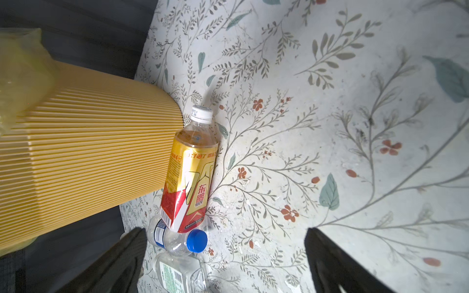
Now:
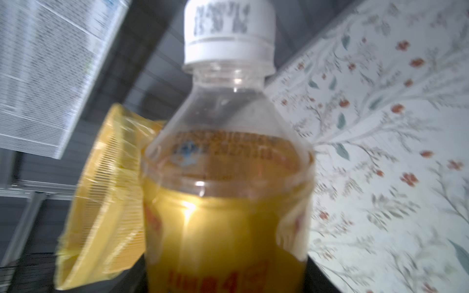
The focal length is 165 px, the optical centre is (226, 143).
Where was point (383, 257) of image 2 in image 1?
[329, 128]
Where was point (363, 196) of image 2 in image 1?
[300, 51]
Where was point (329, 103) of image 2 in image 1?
out of view
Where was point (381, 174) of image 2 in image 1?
[323, 0]
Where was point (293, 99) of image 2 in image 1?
out of view
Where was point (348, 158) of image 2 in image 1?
[278, 1]
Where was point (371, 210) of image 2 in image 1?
[312, 67]
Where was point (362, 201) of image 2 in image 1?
[300, 59]
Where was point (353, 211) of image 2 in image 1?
[290, 81]
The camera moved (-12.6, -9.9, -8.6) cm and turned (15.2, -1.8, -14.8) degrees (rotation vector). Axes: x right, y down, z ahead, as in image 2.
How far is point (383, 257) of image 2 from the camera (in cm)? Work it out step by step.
Match in image 1: (329, 128)
Lens distortion: small, but non-square pixels can throw off triangulation
Depth by eye ≈ 23.2 cm
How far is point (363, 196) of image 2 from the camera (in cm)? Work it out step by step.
Match in image 1: (300, 51)
Lens distortion: small, but non-square pixels can throw off triangulation
Depth by eye ≈ 26.4 cm
